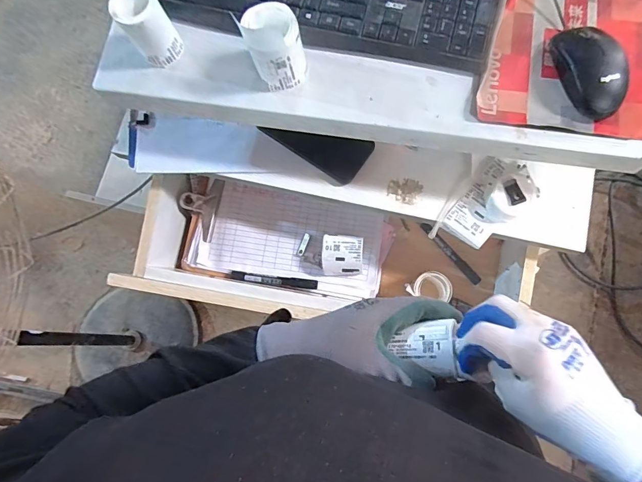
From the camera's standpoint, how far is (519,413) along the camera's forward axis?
0.28 metres

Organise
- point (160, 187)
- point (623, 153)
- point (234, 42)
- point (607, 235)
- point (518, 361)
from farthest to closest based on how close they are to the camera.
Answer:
point (607, 235), point (160, 187), point (234, 42), point (623, 153), point (518, 361)

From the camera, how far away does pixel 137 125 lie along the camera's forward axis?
0.59 meters

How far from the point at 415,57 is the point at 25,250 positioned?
2.688 feet

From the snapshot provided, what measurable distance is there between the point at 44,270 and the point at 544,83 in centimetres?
175.7

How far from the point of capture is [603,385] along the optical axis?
0.853ft

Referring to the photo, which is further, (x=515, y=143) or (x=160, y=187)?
(x=160, y=187)

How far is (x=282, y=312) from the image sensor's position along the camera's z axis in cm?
43.6

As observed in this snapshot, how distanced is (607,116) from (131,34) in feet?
1.67

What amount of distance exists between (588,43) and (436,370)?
37.2 centimetres

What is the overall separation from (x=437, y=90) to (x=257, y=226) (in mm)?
361

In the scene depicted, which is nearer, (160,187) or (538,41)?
(538,41)

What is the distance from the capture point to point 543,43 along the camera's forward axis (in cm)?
42.9

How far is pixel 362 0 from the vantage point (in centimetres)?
45.0

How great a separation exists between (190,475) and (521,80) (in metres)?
0.47

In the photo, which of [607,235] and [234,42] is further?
[607,235]

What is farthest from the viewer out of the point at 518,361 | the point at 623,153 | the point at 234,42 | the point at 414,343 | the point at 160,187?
the point at 160,187

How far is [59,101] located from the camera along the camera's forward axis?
5.606 ft

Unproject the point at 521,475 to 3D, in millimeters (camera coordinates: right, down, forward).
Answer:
(113, 132, 200)

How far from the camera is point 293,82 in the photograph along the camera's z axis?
450 mm

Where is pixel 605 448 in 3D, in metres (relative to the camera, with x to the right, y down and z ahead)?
(0.195, 0.142, 0.238)

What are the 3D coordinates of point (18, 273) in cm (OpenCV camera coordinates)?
(-57.6, 6.8, 81.2)

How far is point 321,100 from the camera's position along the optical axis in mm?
446
